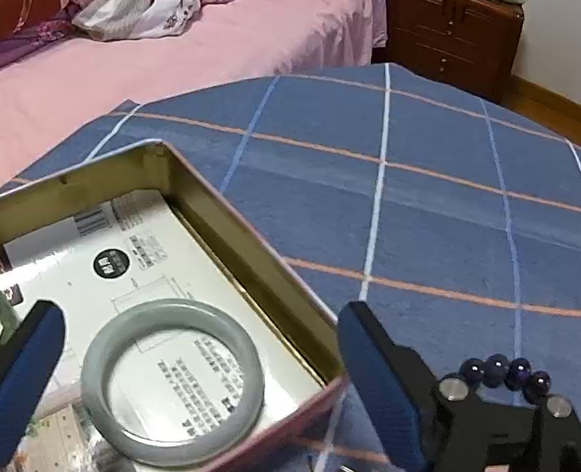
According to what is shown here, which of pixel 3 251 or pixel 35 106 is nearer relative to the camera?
pixel 3 251

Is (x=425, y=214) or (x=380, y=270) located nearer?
(x=380, y=270)

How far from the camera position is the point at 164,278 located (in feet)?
0.639

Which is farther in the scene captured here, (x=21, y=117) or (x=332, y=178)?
(x=21, y=117)

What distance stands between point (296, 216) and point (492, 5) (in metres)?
1.437

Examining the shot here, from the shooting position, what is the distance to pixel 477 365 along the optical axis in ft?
0.568

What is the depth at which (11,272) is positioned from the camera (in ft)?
0.571

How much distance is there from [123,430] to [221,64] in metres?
0.656

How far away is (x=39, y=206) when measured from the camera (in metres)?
0.174

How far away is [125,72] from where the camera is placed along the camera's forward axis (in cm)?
62.4

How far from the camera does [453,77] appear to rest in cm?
140.9

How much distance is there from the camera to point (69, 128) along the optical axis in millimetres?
505

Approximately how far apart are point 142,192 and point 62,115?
42.8cm

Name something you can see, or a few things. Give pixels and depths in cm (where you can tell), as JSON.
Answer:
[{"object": "purple bead bracelet", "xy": [504, 373]}, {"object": "round table", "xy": [511, 209], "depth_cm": 25.0}]

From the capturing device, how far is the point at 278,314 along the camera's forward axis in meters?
0.179

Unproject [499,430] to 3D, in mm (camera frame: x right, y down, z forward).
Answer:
(47, 41, 73)

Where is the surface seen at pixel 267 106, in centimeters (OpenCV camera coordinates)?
(-1.5, -9.5, 29.2)

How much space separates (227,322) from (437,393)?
109mm
